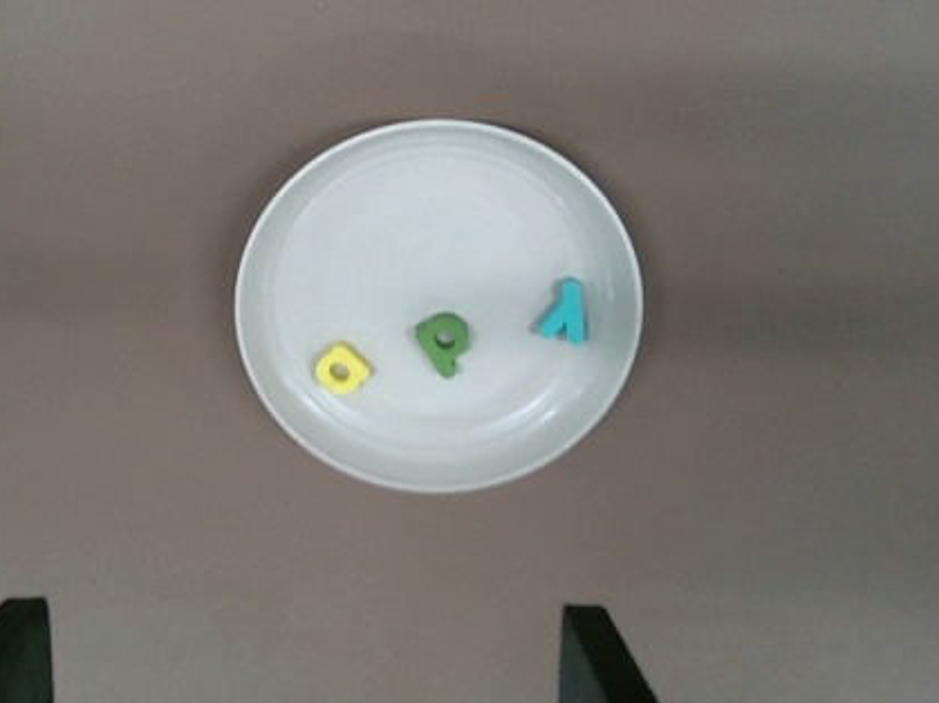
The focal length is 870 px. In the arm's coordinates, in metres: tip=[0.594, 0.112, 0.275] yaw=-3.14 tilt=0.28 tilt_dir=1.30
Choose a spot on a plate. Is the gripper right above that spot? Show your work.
Plate: at (422, 220)
Going straight down, the gripper lands at: (386, 215)
Error right in the picture: about 0.018 m
Error up in the picture: about -0.002 m
Picture right, in the arm's axes = (cos(yaw), sin(yaw)) = (cos(-3.14), sin(-3.14)) = (-1.000, -0.002)
Picture up, in the arm's axes = (-sin(yaw), cos(yaw)) = (0.002, -1.000)
Move = error right * picture right + error up * picture up = 0.018 * (-1.000, -0.002) + (-0.002) * (0.002, -1.000) = (-0.018, 0.002) m
New position = tip + move = (0.594, 0.112) + (-0.018, 0.002) = (0.576, 0.114) m
Distance to move = sqrt((-0.018)^2 + 0.002^2) = 0.018 m
Lined up (within 0.02 m)? 0.018 < 0.02, so yes
